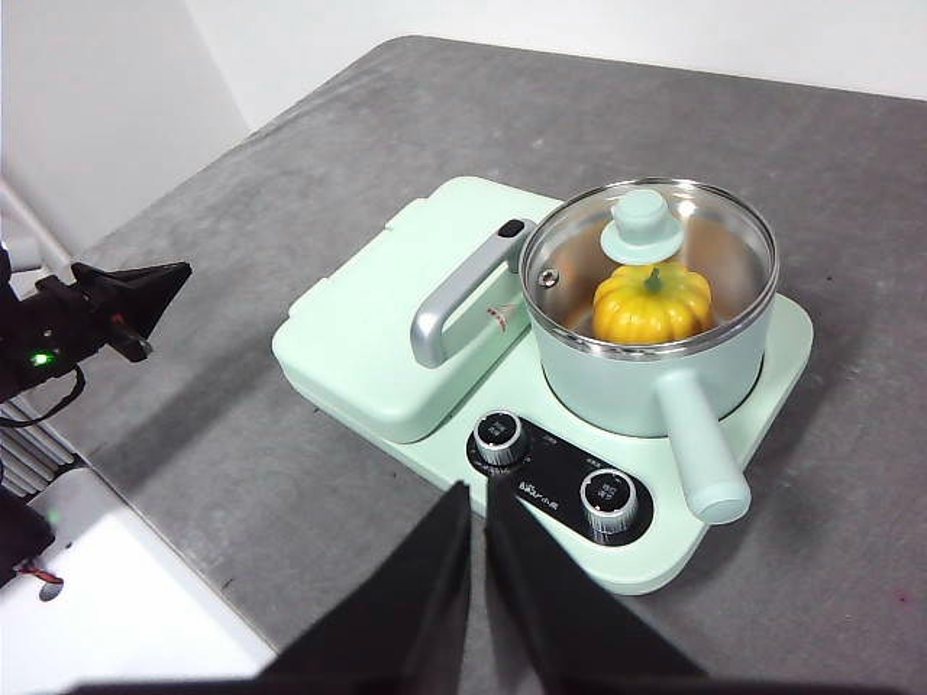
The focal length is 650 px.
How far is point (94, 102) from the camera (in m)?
1.360
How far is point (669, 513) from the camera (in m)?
0.392
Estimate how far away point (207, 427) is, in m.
0.599
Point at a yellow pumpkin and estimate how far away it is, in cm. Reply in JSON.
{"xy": [658, 303], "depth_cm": 43.5}
